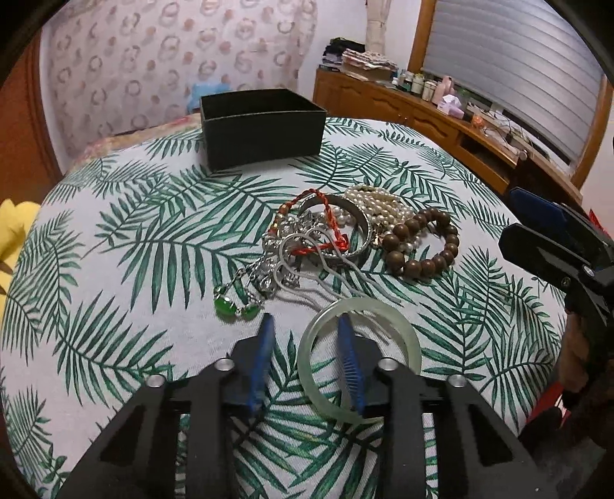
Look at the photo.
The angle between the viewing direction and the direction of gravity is 41°.
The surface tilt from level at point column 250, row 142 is 88°.
